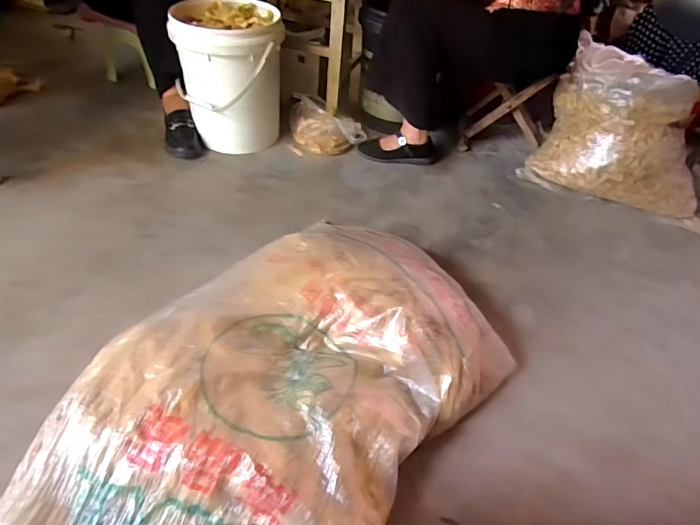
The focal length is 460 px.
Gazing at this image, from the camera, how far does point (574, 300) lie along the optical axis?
1.094 m

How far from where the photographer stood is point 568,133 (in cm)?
136.1

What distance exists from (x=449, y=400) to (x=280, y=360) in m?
0.286

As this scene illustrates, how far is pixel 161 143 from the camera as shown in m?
1.414

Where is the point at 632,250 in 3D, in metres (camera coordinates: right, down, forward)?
(0.764, -0.034, 1.232)

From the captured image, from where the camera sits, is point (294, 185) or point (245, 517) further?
point (294, 185)

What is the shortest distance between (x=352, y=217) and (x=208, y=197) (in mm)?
389

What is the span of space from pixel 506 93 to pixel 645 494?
119.6 cm

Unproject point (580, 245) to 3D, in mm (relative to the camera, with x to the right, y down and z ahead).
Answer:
(627, -46, 1243)

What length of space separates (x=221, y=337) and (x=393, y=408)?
0.300m

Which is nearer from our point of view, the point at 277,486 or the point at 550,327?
the point at 277,486

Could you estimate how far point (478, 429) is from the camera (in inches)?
31.58

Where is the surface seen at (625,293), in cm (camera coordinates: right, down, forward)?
(67.3, 7.6, 111.7)

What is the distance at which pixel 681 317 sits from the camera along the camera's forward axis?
1.077m

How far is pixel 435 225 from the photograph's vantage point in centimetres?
120.3

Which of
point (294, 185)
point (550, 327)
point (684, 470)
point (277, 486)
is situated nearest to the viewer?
point (277, 486)

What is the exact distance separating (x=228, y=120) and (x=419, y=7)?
616 millimetres

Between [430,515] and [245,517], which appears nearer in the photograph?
[245,517]

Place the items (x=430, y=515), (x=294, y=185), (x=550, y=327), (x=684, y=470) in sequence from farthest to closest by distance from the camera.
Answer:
(x=294, y=185) → (x=550, y=327) → (x=684, y=470) → (x=430, y=515)

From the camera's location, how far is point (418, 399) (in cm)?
75.7

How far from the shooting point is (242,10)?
134.1 cm

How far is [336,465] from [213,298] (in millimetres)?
365

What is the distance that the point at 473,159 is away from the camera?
149.4 centimetres
